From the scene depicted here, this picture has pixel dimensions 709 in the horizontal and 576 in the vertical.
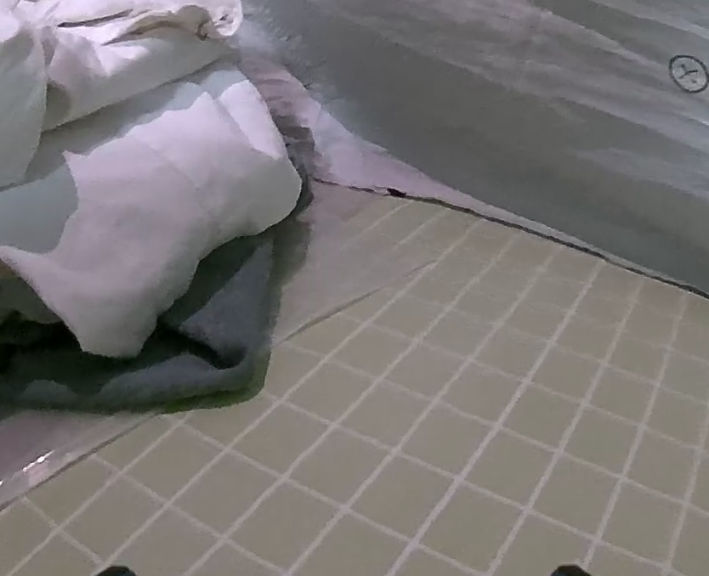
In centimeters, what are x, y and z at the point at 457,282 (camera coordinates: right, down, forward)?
(6.7, -0.4, 41.0)

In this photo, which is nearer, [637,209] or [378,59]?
[637,209]

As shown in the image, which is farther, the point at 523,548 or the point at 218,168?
the point at 218,168

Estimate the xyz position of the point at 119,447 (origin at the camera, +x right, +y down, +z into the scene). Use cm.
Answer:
(-11.5, 7.4, 28.6)

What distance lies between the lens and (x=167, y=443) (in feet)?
0.95

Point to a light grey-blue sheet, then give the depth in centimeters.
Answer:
[505,37], 48.5 centimeters

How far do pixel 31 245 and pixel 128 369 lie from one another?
0.09 m

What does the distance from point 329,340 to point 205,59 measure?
0.24 meters

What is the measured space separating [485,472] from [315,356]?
119mm

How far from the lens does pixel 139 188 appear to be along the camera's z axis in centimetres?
34.0

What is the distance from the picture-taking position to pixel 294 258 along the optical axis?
0.44 m

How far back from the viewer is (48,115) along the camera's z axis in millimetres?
321

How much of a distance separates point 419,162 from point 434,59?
109 millimetres

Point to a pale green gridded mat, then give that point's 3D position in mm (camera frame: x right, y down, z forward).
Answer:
(420, 420), at (32, 63, 298)

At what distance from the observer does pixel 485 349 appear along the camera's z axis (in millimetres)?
347

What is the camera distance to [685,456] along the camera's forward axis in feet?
0.89

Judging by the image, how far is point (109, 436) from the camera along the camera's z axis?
0.29 metres

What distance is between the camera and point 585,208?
0.52 meters

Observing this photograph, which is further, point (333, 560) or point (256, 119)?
point (256, 119)
